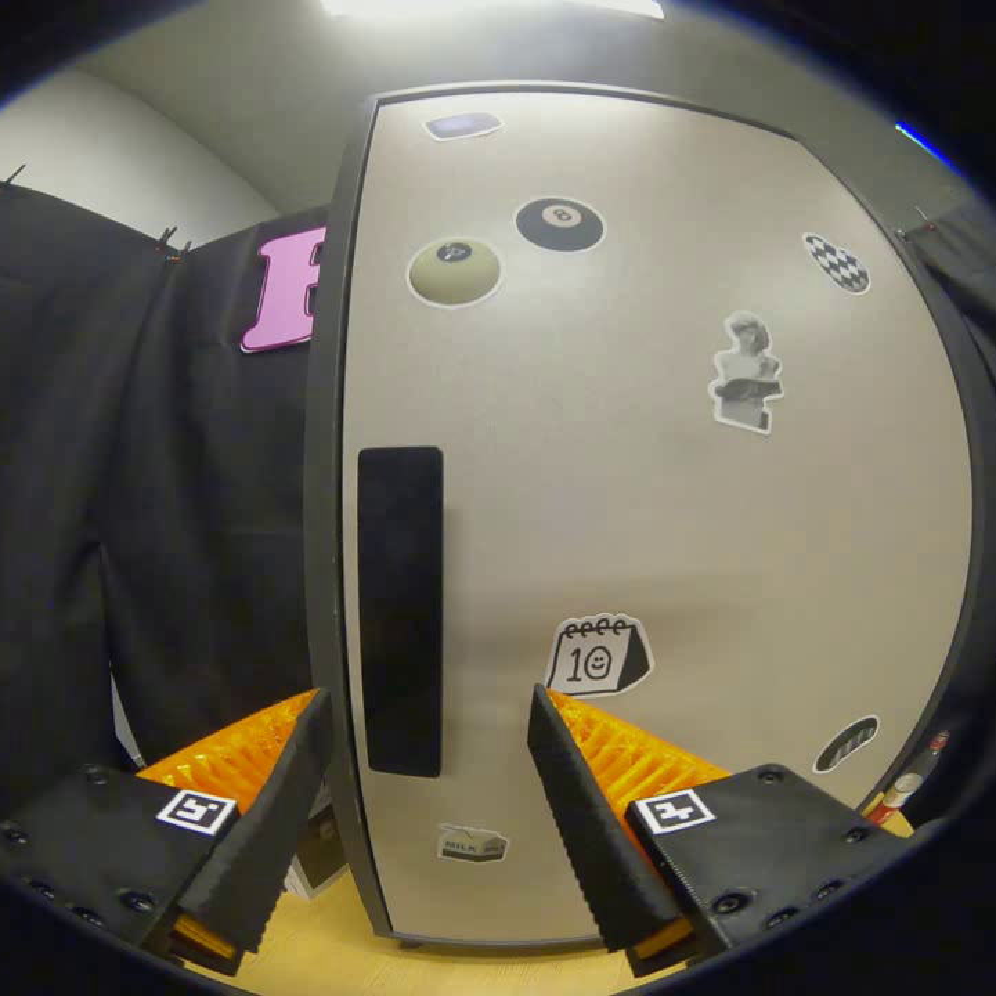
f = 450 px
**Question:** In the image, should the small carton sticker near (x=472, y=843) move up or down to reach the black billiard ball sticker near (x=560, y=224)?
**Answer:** Up

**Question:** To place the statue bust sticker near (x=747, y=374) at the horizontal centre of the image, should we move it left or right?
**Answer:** Left

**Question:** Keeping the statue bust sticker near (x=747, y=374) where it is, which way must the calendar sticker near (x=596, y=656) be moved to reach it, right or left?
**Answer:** Right

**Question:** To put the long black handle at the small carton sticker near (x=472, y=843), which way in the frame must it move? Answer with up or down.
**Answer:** Down

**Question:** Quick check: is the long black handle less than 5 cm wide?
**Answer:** Yes

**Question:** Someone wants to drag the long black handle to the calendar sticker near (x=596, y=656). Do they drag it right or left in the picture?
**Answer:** Right

